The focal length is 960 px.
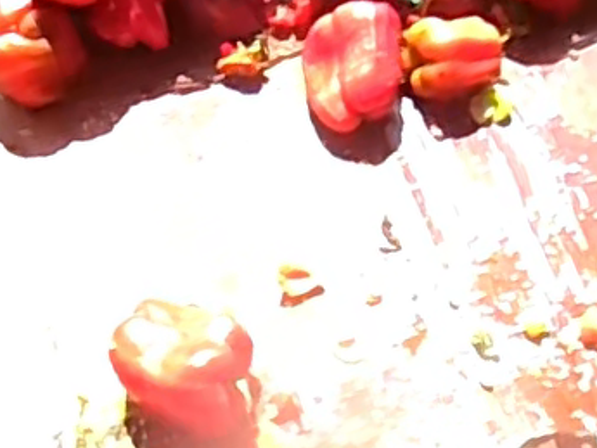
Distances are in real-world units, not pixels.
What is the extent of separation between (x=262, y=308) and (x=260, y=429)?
110 millimetres

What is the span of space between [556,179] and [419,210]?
136 millimetres

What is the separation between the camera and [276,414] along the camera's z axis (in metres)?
0.792

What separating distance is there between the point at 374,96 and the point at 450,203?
0.404 ft

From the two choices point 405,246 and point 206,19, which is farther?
point 206,19

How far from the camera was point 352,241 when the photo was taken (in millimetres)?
876

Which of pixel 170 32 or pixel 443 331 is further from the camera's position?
pixel 170 32

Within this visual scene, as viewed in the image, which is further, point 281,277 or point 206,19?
point 206,19

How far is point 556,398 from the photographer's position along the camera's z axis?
0.793 m

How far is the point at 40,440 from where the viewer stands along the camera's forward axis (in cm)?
78.3

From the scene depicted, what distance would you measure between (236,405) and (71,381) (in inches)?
6.34

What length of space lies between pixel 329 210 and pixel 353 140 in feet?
0.284

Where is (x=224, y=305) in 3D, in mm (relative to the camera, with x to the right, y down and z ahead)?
(-65, 71, 842)

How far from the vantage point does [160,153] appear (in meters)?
0.946

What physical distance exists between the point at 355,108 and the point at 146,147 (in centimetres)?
21.2

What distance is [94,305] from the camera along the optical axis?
85.8cm

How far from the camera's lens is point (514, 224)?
2.896 feet

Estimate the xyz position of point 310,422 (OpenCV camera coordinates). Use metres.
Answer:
(0.010, 0.163, 0.786)

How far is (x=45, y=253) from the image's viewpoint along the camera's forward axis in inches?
35.08

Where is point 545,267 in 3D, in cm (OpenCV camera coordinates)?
(22.0, 3.9, 86.0)

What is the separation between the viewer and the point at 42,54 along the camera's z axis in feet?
2.994
